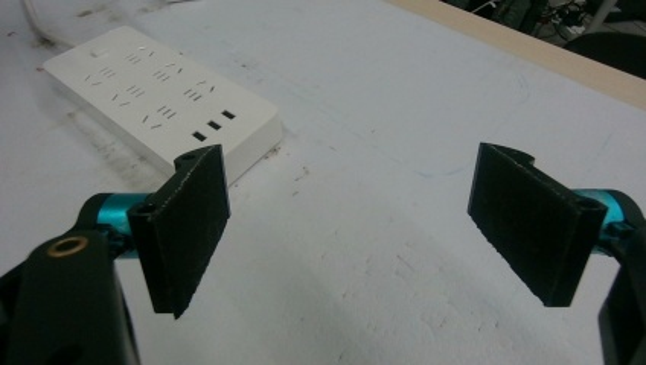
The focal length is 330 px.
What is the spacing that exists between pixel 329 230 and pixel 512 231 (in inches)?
5.41

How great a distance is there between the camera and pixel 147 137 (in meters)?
0.234

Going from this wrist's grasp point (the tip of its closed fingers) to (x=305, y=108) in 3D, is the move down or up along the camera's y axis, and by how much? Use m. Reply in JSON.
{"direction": "up", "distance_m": 0.071}

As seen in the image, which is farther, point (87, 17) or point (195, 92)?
point (87, 17)

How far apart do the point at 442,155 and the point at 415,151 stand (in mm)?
21

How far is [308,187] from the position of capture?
24.1 centimetres

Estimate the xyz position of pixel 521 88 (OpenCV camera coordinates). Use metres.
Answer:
(0.183, -0.086, 0.303)

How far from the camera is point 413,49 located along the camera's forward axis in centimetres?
34.6

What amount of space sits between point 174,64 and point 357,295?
0.802 ft

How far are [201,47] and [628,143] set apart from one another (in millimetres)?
400

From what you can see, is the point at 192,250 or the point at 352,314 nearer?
the point at 192,250

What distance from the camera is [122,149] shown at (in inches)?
10.52

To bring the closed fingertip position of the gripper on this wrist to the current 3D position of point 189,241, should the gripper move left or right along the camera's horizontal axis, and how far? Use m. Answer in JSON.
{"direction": "left", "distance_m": 0.043}

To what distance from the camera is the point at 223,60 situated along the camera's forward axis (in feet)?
1.115

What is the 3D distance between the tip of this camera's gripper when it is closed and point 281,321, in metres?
0.107

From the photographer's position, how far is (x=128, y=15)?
1.310 feet

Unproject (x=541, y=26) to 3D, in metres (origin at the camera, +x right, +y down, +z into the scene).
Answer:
(1.002, -0.712, 1.502)

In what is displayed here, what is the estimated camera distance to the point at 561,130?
0.270m

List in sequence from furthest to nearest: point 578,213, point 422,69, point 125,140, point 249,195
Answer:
point 422,69 → point 125,140 → point 249,195 → point 578,213

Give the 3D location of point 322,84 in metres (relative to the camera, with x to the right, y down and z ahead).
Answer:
(0.000, -0.092, 0.313)

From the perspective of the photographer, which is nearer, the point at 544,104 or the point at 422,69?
the point at 544,104

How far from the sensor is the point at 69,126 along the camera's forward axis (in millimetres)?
285

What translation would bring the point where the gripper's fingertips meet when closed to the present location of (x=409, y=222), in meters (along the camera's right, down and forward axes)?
(0.049, 0.021, 0.109)

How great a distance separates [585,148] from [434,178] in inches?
5.01

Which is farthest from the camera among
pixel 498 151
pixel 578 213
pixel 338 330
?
pixel 338 330

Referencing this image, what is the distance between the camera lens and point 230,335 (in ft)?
0.596
